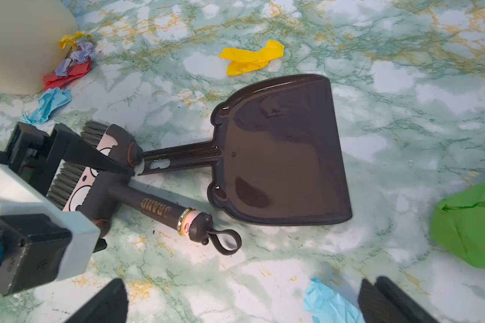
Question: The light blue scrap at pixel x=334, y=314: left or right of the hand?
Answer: Right

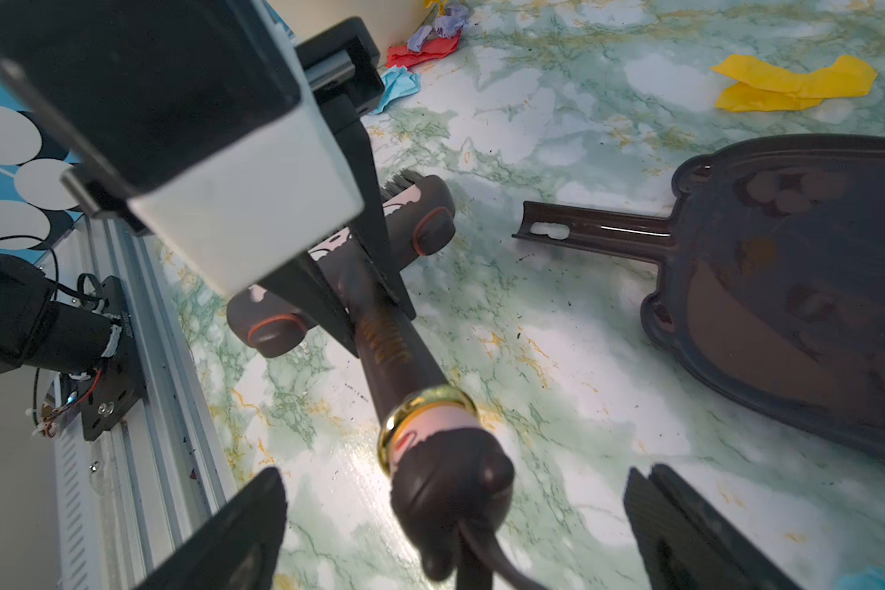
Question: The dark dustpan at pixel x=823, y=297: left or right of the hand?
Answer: Right

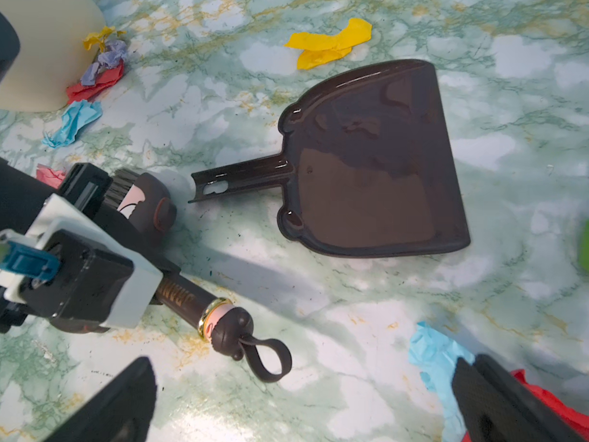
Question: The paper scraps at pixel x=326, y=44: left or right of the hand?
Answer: Right

